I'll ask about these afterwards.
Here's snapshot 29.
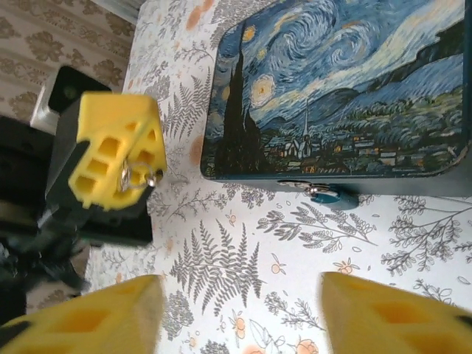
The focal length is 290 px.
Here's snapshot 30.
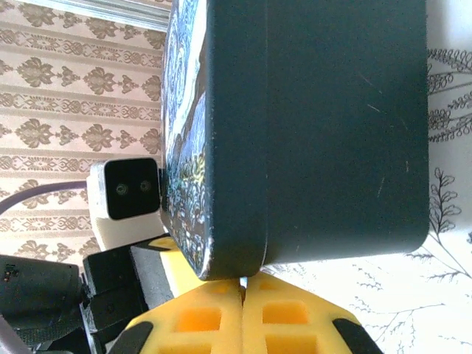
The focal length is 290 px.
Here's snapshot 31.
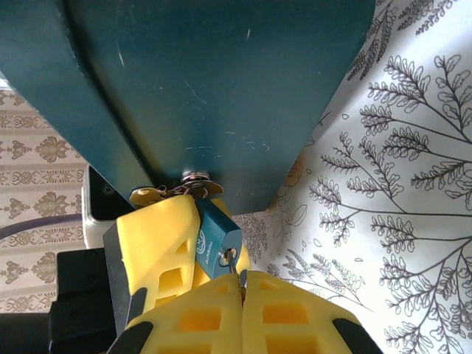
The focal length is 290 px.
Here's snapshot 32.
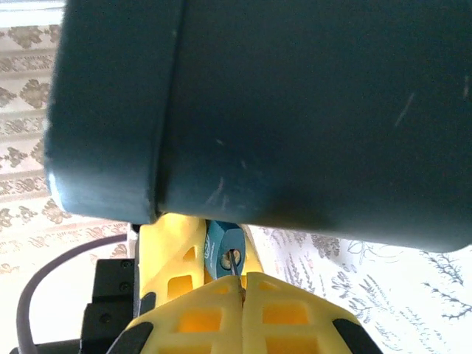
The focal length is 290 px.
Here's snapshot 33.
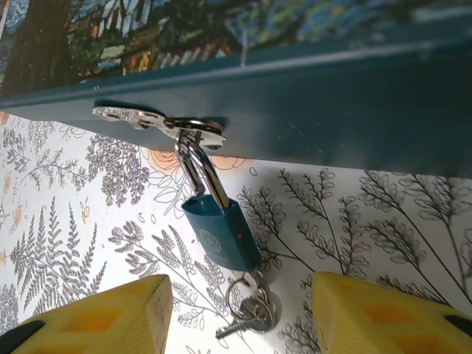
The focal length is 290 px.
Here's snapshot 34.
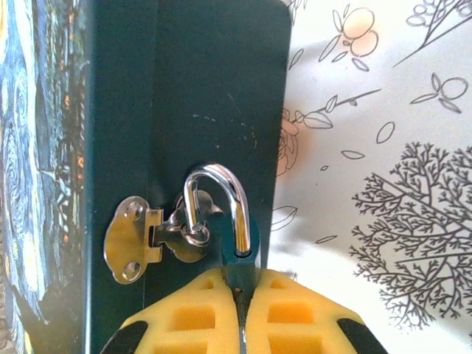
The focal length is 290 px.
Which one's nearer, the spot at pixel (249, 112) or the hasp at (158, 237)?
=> hasp at (158, 237)
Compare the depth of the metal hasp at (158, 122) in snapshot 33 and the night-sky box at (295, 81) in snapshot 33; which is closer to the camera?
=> night-sky box
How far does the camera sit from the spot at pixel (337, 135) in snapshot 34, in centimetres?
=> 10.1
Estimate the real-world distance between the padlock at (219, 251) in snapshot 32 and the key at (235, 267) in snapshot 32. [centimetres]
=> 0.8
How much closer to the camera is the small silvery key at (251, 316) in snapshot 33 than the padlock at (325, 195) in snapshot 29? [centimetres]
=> 8.3
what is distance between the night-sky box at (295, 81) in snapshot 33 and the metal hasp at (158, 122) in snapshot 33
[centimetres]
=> 4.1
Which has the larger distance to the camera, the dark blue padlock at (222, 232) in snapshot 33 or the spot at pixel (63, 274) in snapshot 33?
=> spot at pixel (63, 274) in snapshot 33
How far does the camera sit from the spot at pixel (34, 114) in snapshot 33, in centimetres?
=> 9.7
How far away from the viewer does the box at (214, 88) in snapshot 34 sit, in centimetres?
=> 9.0
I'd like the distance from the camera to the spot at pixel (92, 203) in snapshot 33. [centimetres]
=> 19.4
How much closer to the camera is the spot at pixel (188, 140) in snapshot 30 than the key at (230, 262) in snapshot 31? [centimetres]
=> 2.1
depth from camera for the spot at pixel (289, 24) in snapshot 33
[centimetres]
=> 3.4
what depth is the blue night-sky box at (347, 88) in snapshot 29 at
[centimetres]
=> 14.7
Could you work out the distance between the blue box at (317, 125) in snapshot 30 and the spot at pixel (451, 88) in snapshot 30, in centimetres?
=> 5.8
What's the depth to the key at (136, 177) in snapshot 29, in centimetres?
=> 16.2
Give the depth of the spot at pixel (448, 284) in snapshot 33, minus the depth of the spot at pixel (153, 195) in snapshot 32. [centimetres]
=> 2.2
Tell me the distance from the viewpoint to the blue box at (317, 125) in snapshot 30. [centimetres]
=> 7.9
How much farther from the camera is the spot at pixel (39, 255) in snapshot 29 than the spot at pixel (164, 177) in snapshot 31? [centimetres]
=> 6.8
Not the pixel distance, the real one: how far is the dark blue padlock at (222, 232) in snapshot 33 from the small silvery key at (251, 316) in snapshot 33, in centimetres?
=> 4.3
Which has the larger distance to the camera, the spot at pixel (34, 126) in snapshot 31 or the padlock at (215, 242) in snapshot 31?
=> spot at pixel (34, 126) in snapshot 31
